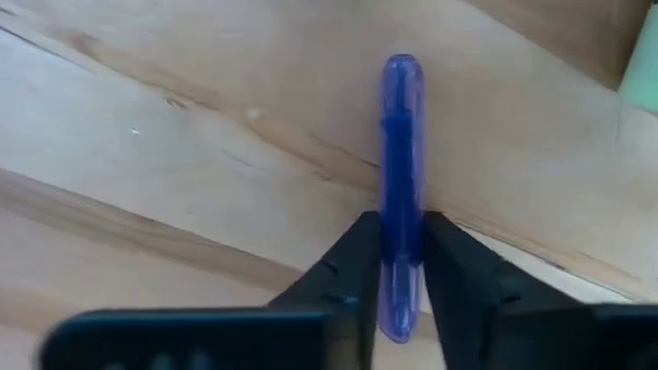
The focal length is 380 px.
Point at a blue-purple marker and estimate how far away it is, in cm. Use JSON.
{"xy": [403, 86], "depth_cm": 8.3}
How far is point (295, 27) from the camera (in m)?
0.077
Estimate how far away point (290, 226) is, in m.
0.101
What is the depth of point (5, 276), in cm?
10.5
